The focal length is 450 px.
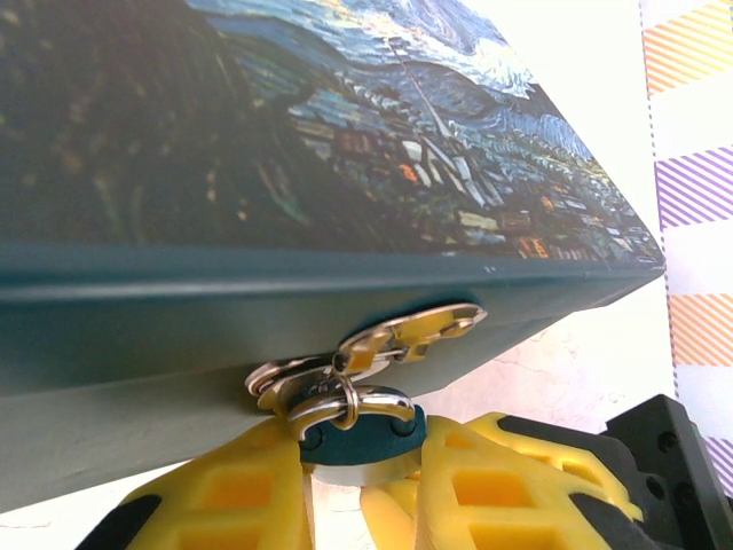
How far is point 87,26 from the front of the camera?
5.1 cm

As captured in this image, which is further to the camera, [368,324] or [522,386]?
[522,386]

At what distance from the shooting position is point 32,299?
0.04 meters

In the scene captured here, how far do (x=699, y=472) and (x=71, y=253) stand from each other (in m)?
0.16

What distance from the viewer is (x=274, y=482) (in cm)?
6.7

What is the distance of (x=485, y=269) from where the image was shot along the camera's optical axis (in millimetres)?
65

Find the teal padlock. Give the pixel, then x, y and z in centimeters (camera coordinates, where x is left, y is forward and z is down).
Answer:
[364,439], at (-0.1, 8.0, 2.9)

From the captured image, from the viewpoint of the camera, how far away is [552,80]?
35.9 centimetres

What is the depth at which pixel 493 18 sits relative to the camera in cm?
30.3

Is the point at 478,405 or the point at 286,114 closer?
the point at 286,114

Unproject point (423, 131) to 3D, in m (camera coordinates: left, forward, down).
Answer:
(-0.011, 0.077, -0.025)

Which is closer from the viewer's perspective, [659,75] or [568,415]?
[568,415]

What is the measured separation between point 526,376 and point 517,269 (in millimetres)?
252

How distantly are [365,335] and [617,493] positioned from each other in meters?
0.10

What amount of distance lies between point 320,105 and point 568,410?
336 millimetres

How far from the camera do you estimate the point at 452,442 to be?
3.14 inches

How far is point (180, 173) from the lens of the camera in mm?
47

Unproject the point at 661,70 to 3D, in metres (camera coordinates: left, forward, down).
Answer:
(-0.392, 0.578, -0.268)
